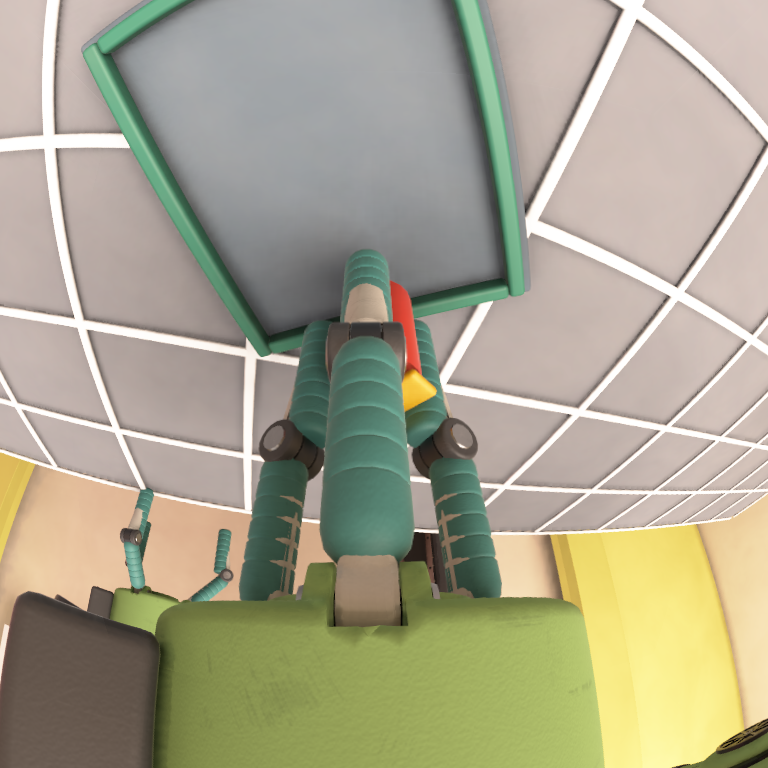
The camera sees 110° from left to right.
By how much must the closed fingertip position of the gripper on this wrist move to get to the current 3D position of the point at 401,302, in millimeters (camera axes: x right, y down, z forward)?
(11, -9, -7)

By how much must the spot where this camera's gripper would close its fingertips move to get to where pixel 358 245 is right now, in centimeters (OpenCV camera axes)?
(-0.4, -3.6, 1.3)

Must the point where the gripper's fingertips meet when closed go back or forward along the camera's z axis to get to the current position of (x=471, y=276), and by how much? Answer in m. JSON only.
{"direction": "forward", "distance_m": 0.024}

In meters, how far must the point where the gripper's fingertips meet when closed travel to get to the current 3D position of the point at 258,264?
0.06

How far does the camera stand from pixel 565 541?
46.18 inches

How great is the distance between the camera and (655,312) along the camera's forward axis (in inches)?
7.02

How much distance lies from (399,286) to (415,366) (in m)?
0.04

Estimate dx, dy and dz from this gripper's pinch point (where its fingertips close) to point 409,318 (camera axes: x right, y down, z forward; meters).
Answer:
(0.014, -0.004, -0.009)

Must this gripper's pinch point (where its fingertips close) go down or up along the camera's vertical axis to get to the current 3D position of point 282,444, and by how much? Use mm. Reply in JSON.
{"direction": "down", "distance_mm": 33}

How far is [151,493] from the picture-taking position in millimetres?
307

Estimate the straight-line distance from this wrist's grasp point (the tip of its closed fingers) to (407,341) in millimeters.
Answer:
24

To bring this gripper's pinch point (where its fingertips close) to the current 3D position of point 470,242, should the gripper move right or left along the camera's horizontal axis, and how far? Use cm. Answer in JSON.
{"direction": "right", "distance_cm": 3.9}

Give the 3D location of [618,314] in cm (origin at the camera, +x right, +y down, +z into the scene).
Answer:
(12.1, -3.6, 18.0)

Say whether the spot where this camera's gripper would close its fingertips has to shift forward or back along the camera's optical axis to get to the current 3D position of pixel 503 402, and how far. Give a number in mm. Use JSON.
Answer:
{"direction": "forward", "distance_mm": 98}

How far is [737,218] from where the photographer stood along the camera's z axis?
0.13m

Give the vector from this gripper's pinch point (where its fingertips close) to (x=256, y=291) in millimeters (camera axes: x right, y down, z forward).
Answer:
(-48, -22, 26)

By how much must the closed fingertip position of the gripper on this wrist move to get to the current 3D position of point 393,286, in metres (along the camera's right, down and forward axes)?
(0.009, -0.015, -0.003)

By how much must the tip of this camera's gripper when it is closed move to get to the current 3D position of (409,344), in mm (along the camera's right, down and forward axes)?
(13, 6, -19)
